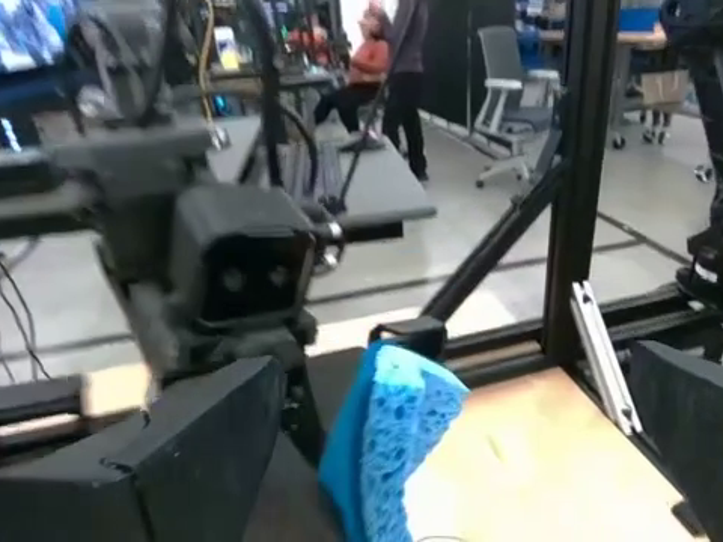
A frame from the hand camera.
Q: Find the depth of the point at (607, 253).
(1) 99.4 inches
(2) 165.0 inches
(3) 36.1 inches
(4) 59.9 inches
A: 1
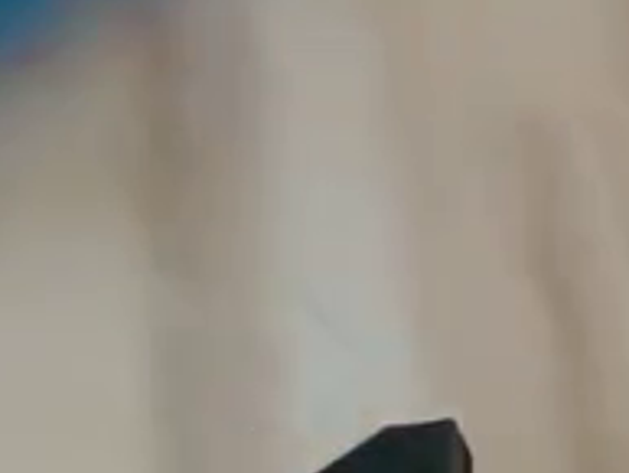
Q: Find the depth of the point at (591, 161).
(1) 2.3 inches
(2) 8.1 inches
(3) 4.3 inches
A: 2
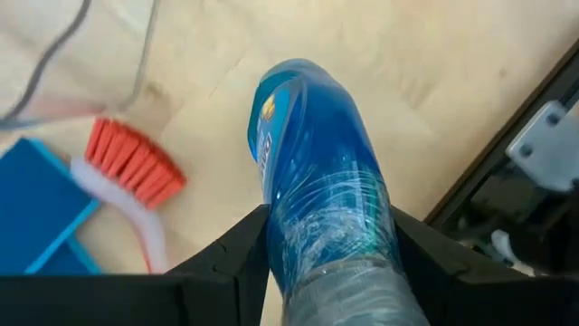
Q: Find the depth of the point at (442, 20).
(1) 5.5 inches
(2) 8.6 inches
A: 2
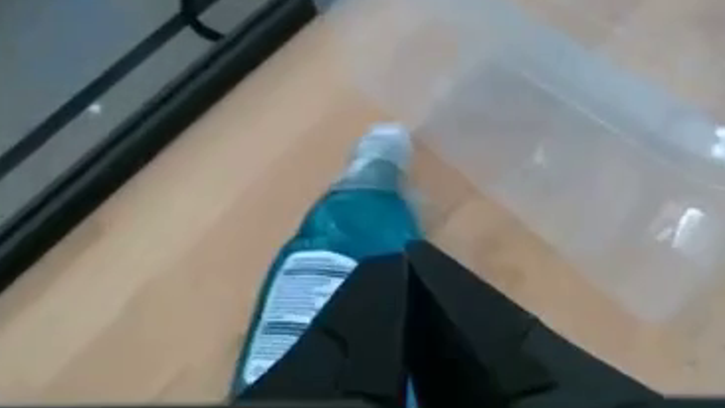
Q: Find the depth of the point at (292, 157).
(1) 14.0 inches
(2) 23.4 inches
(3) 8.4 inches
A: 1
